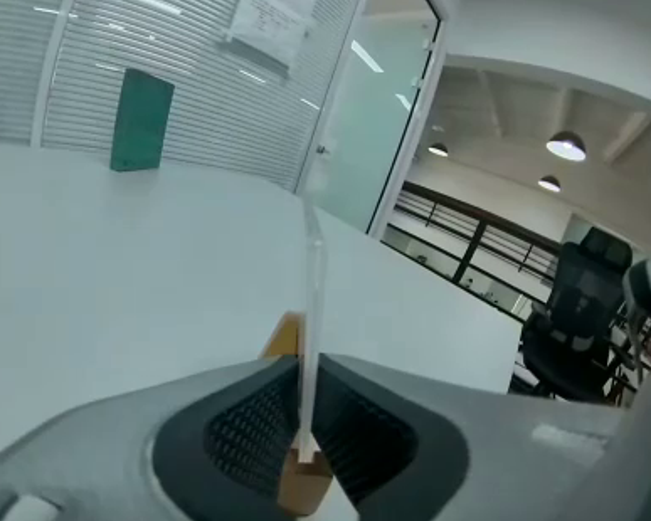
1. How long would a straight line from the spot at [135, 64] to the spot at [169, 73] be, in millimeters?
117 millimeters or so.
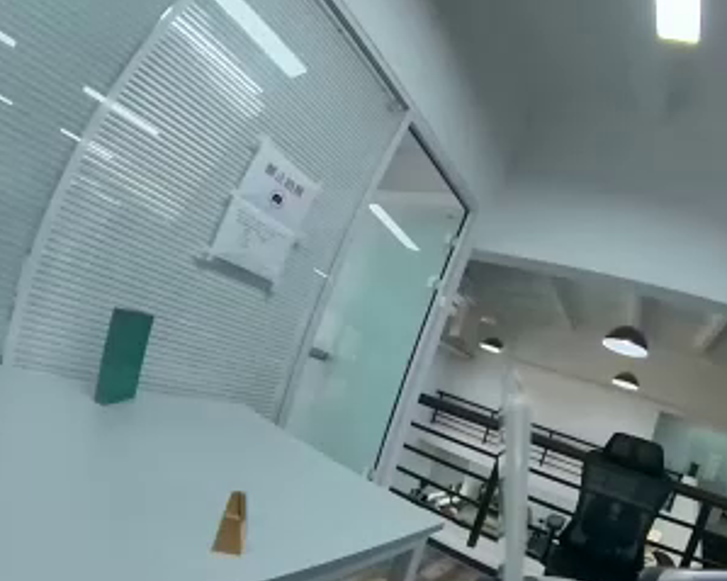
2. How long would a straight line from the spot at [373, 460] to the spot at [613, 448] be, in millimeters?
1685 millimeters or so.
